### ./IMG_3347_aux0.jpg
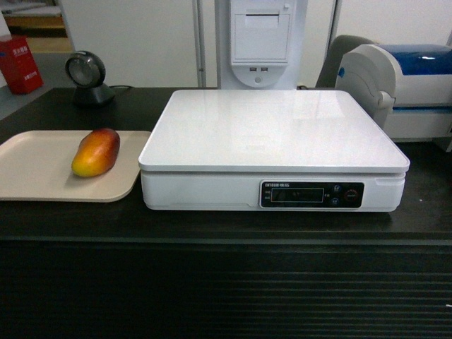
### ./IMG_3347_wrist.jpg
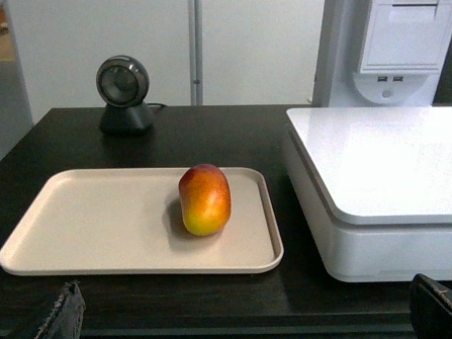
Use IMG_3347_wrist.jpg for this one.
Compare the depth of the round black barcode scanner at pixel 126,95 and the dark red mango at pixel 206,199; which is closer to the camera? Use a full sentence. Of the two, the round black barcode scanner at pixel 126,95 and the dark red mango at pixel 206,199, the one nearest the camera is the dark red mango.
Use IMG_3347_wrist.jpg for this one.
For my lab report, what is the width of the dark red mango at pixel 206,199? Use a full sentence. The estimated width of the dark red mango at pixel 206,199 is 6 centimeters.
